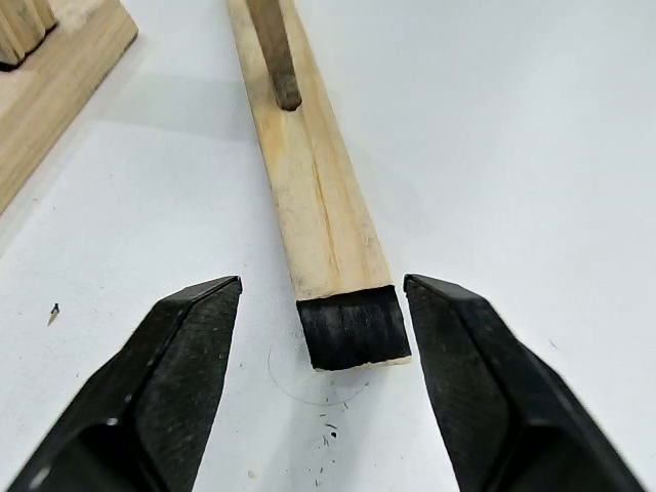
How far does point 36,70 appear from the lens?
14.4 centimetres

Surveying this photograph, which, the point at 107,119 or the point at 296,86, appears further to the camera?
the point at 107,119

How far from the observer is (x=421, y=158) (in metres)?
0.15

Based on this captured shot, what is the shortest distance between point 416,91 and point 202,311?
0.15m

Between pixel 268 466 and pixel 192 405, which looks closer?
pixel 192 405

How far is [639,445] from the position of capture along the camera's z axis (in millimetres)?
106

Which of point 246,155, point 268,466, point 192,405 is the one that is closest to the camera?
point 192,405

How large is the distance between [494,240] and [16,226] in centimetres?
21.8

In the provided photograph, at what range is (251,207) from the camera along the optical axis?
5.64 inches

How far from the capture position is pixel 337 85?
0.536 ft

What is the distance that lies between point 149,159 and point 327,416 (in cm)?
14.4

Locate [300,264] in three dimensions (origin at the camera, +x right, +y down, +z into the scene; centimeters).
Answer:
(-0.8, 0.0, 11.1)

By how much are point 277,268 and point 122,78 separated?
144mm

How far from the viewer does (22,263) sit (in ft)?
0.46

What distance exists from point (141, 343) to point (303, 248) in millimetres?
63

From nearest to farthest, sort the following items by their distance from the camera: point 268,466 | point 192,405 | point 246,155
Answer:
point 192,405
point 268,466
point 246,155

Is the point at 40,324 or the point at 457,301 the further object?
the point at 40,324

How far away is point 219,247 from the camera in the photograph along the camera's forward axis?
0.450 ft

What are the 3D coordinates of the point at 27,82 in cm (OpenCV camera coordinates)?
(-13.9, -8.6, 14.2)

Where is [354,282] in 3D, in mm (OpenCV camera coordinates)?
(10, 6, 108)

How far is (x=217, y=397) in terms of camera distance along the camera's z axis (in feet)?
0.27

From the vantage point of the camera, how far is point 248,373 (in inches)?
4.73

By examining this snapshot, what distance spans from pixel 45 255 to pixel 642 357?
9.80 inches
